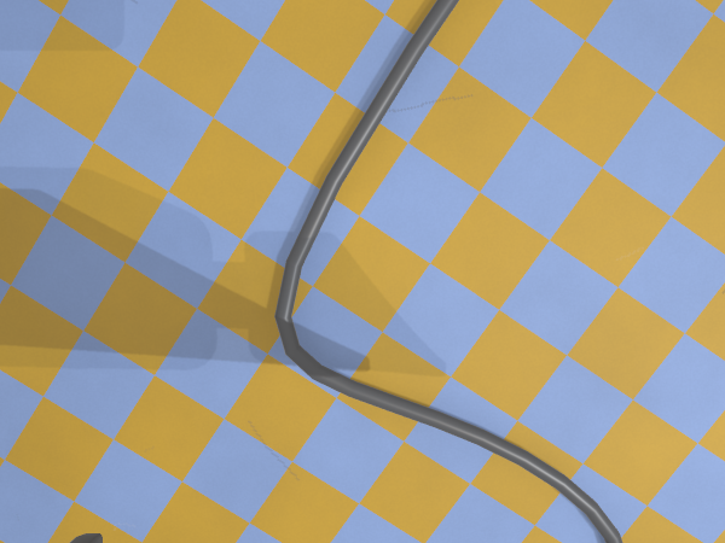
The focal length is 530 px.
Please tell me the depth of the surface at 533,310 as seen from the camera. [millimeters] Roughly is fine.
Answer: 174
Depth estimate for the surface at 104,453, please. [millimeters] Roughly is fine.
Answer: 182
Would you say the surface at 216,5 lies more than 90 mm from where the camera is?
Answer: Yes.
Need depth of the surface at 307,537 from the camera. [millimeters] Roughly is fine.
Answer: 186
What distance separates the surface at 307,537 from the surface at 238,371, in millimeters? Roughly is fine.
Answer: 65
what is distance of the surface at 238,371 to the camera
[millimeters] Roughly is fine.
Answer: 178
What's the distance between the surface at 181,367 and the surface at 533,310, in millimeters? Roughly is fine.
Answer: 119
